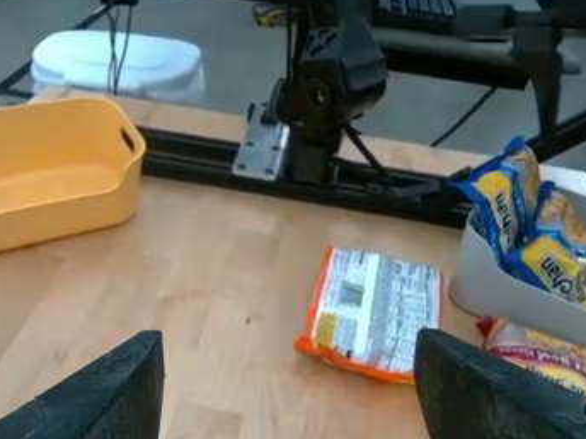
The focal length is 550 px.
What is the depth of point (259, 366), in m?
0.428
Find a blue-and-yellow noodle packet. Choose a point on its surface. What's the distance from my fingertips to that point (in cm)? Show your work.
Where the fingertips would meet: at (294, 356), depth ≈ 11.0 cm
Blue-and-yellow noodle packet: at (501, 184), depth ≈ 45.3 cm
Ahead = object depth − fingertip depth = 45.3 − 11.0 = 34.3 cm
Right of the fingertips ≈ 20.3 cm
Down from the fingertips ≈ -8.2 cm
Distance = √(ahead² + right² + down²) = √(34.3² + 20.3² + (-8.2)²) = 40.7 cm
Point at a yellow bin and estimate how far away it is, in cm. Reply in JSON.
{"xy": [21, 171], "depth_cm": 57.5}
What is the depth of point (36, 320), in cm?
44.5
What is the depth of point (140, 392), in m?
0.087
